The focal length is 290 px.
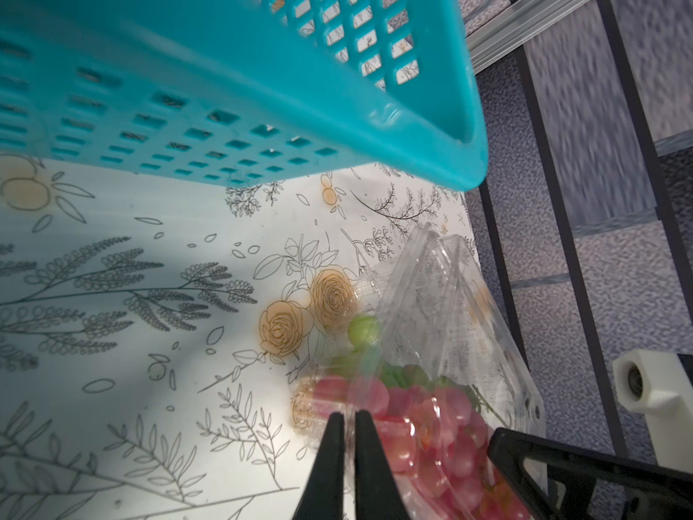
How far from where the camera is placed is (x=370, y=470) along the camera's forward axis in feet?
0.225

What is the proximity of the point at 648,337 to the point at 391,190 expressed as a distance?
34.7cm

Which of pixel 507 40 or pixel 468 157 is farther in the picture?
pixel 507 40

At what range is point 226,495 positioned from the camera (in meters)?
0.117

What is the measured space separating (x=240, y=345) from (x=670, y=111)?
481 millimetres

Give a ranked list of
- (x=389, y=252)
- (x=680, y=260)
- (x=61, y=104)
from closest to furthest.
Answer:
(x=61, y=104)
(x=389, y=252)
(x=680, y=260)

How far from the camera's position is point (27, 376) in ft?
0.279

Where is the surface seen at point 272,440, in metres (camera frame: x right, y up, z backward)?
(-0.034, -0.078, -0.135)

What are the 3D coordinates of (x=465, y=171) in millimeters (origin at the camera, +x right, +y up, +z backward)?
(35, 24, -86)

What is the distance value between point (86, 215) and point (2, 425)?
61 mm

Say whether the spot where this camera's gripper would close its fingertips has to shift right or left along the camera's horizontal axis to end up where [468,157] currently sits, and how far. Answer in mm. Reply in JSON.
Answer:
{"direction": "right", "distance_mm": 37}

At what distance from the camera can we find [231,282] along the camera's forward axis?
0.135 m

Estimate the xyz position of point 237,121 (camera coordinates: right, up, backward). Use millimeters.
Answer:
(-26, 32, -71)

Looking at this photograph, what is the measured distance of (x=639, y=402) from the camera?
18.3 centimetres

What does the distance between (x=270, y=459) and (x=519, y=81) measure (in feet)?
1.678

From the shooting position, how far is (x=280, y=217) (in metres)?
0.163

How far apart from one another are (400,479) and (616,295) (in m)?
0.388

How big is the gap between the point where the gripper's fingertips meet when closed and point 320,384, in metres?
0.062

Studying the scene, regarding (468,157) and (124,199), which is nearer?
(468,157)

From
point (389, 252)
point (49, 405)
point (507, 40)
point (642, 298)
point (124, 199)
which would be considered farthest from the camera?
point (507, 40)

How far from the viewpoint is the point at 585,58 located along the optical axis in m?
0.366

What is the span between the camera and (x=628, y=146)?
342mm

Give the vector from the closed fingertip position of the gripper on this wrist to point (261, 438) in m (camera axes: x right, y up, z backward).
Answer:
(-0.038, -0.025, -0.036)

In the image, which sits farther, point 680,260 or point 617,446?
point 617,446

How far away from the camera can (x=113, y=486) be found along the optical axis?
94 millimetres

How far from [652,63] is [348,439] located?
486mm

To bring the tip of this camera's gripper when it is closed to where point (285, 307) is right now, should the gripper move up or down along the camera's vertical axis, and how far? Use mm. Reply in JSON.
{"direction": "up", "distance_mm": 27}
